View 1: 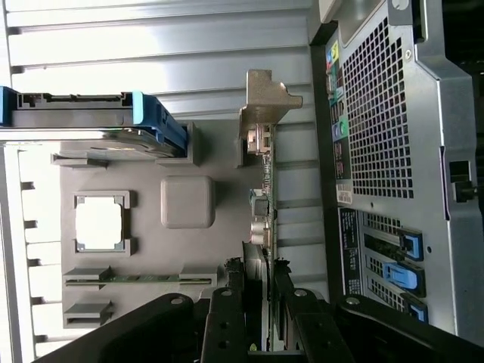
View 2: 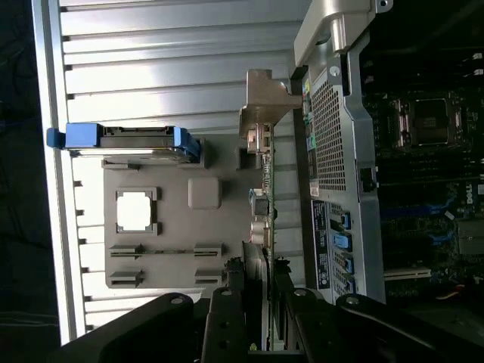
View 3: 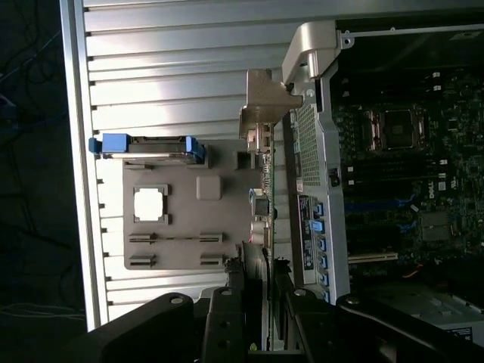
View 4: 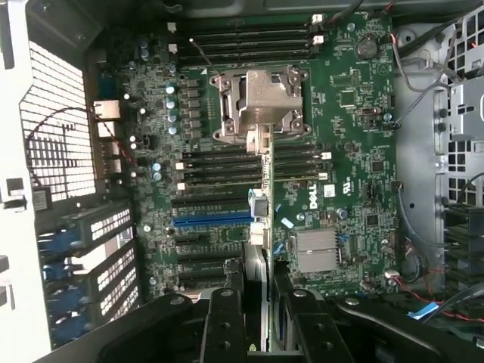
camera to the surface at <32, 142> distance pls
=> ~8 inches
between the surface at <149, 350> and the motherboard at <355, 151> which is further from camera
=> the motherboard at <355, 151>
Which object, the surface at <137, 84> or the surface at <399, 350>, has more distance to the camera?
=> the surface at <137, 84>
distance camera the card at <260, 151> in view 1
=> ~6 inches
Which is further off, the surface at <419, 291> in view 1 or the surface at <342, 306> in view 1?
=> the surface at <419, 291> in view 1
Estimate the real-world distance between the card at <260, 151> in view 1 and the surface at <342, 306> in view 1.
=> ~3 inches
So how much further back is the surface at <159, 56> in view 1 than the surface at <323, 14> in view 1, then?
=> ~2 inches
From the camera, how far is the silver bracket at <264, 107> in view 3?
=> ~5 inches
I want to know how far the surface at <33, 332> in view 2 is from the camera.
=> ~49 inches
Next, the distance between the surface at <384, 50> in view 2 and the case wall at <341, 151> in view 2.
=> ~8 inches
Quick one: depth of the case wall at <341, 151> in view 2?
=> ~11 inches
